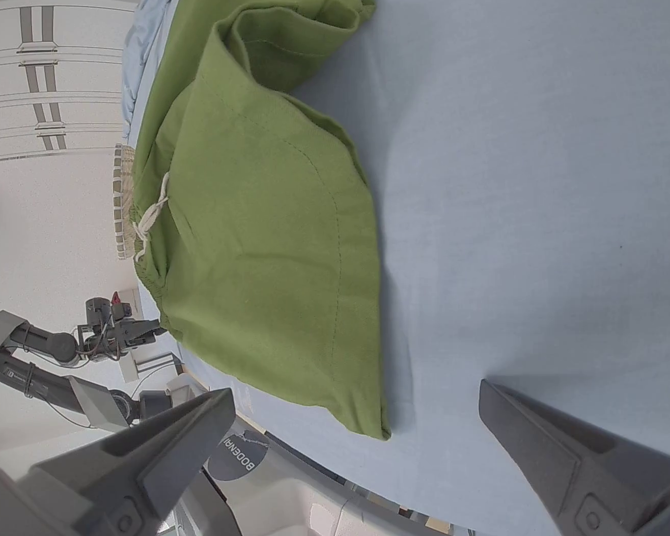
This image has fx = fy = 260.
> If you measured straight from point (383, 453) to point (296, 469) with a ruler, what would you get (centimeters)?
15
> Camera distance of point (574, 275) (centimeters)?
6
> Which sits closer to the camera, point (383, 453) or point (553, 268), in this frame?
point (553, 268)
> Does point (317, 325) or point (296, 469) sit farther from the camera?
point (296, 469)
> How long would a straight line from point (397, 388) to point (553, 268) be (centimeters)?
8
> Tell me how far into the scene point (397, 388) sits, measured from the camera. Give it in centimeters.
11
